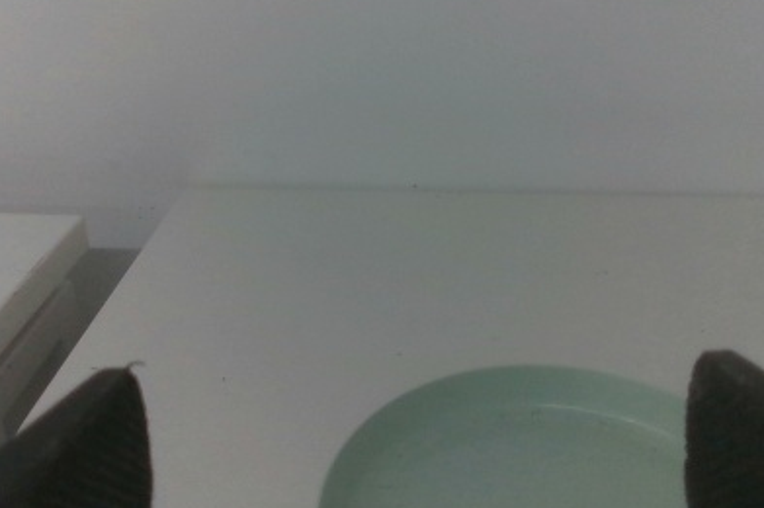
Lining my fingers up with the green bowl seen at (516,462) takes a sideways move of 5.2 centimeters right.
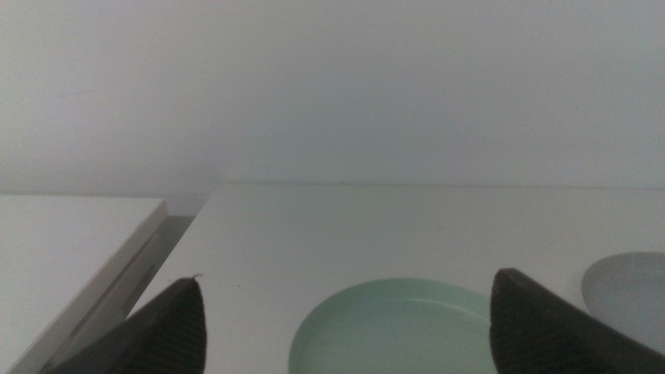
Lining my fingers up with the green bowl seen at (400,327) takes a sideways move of 5.2 centimeters right.
